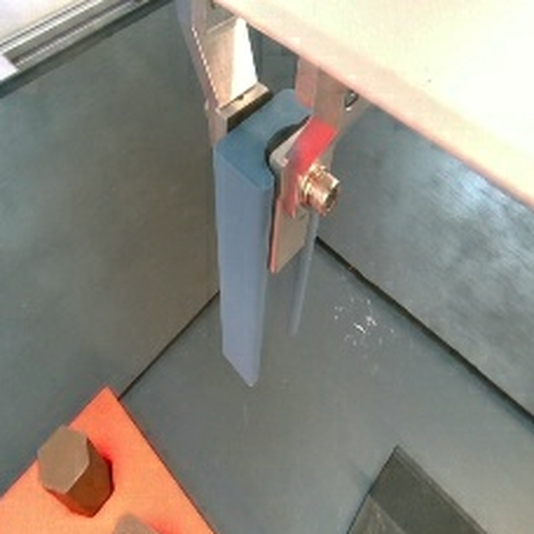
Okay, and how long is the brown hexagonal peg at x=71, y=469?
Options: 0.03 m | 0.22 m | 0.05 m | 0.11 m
0.05 m
